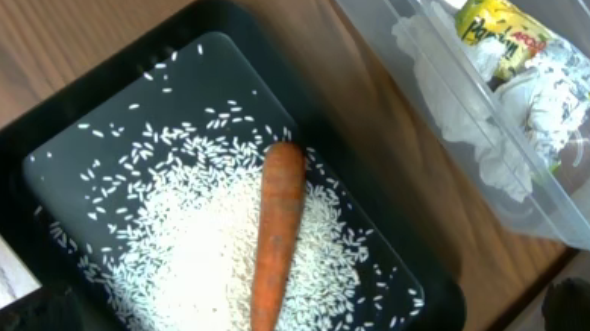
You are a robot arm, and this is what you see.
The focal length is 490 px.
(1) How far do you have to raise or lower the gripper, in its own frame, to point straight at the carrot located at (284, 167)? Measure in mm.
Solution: The up/down offset of the carrot located at (284, 167) from the tool axis, in the gripper frame, is 85 millimeters down.
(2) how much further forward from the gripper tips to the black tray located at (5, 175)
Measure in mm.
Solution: Still 183 millimeters.
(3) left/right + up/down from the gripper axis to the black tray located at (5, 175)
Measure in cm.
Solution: You'd move 18 centimeters to the left and 8 centimeters down.
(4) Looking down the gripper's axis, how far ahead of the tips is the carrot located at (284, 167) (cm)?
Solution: That'd be 20 centimeters.
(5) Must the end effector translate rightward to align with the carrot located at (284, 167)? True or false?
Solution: False
